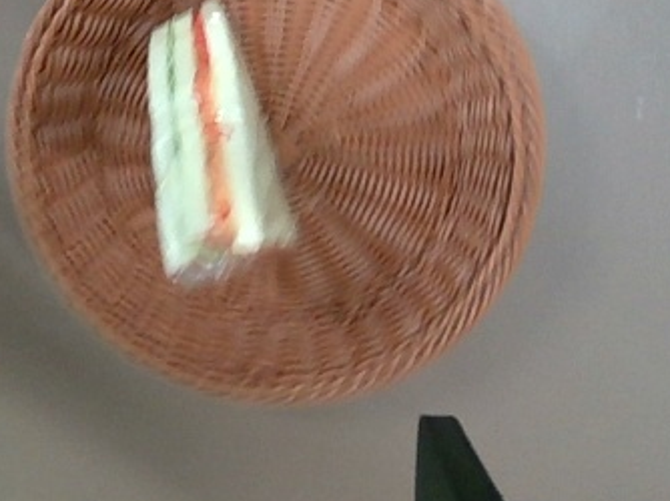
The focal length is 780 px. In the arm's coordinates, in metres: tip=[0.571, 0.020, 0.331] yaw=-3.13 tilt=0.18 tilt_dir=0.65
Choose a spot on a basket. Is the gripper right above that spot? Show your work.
Basket: pixel (382, 51)
Where the gripper would land: (302, 125)
Error right in the image ≈ 0.046 m
Error up in the image ≈ 0.043 m
Image right, in the arm's axes = (cos(yaw), sin(yaw)) = (cos(-3.13), sin(-3.13)) = (-1.000, -0.012)
Image up, in the arm's axes = (-sin(yaw), cos(yaw)) = (0.012, -1.000)
Move = error right × image right + error up × image up = 0.046 × (-1.000, -0.012) + 0.043 × (0.012, -1.000) = (-0.045, -0.044) m
Goal = tip + move = (0.571, 0.020) + (-0.045, -0.044) = (0.526, -0.024) m
Distance to move = √((-0.045)² + (-0.044)²) = 0.063 m
Lined up (within 0.02 m)? 0.063 ≥ 0.02, so no
